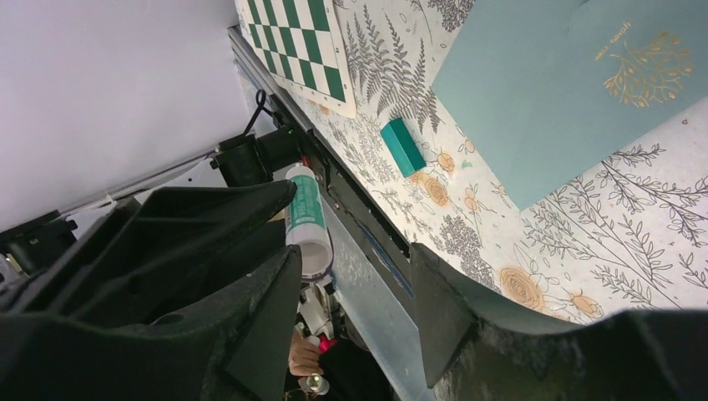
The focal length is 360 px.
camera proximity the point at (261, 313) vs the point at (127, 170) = the point at (261, 313)
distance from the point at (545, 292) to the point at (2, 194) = 37.7 inches
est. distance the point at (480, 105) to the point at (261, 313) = 7.9 inches
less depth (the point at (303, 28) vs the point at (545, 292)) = the point at (545, 292)
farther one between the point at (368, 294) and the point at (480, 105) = the point at (368, 294)
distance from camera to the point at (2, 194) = 27.9 inches
